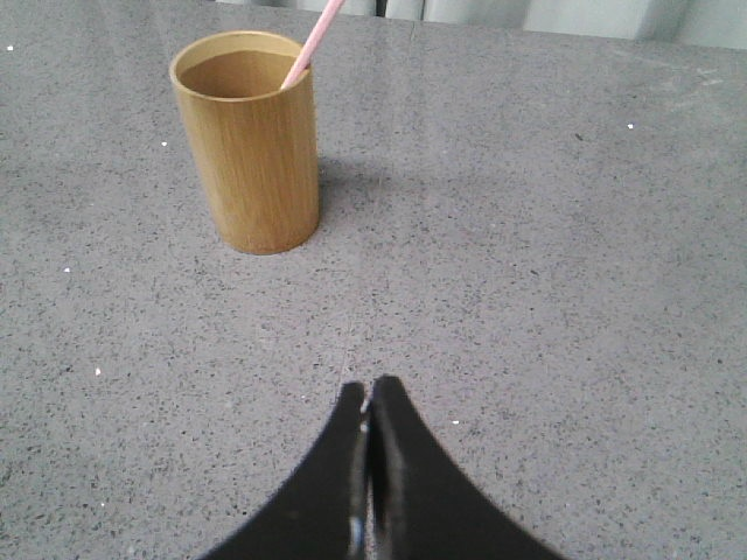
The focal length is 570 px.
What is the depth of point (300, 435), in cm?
32.8
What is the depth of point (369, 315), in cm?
38.3
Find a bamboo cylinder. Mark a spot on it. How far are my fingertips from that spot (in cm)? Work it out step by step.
Where the fingertips would meet: at (384, 424), depth: about 11.7 cm
Bamboo cylinder: at (250, 128), depth: about 33.1 cm
Forward = object depth - fingertip depth = 33.1 - 11.7 = 21.4 cm
Right of the fingertips: about -7.1 cm
Down from the fingertips: about -11.1 cm
Total distance = sqrt(forward^2 + right^2 + down^2) = sqrt(21.4^2 + (-7.1)^2 + (-11.1)^2) = 25.1 cm
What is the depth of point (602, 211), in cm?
45.3
